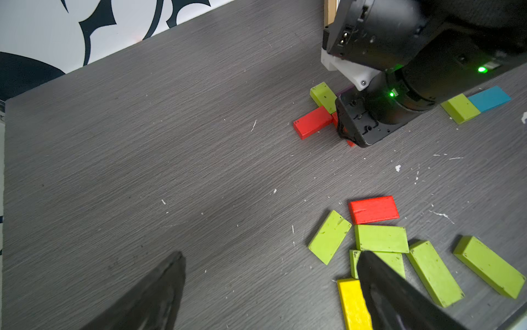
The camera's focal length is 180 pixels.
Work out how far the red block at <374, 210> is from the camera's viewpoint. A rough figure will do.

about 10 inches

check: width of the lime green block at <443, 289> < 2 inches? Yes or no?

yes

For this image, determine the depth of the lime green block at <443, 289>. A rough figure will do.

about 8 inches

